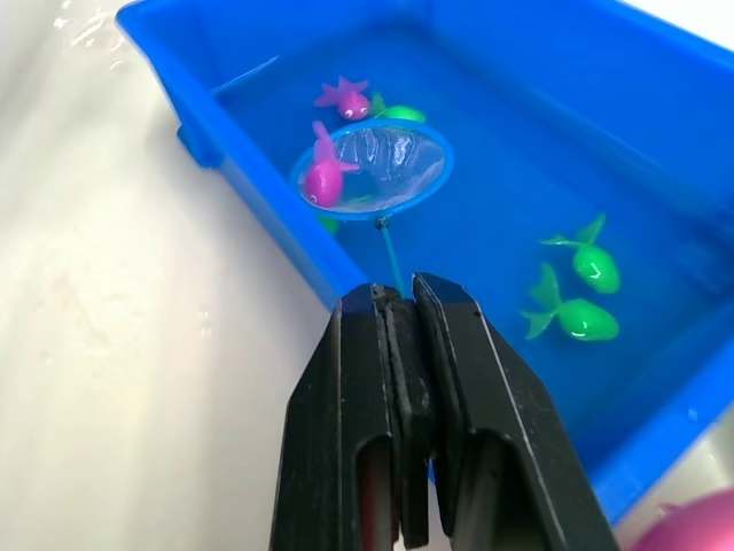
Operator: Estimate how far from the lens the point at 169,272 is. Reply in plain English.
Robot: 24.8 centimetres from the camera.
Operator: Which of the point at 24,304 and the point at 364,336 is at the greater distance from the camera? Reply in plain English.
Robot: The point at 24,304 is further.
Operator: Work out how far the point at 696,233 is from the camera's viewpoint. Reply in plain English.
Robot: That's 21.1 centimetres.
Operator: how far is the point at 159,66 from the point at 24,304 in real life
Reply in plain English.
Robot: I get 15.0 centimetres.
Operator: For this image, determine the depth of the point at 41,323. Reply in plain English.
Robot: 23.5 centimetres, roughly.
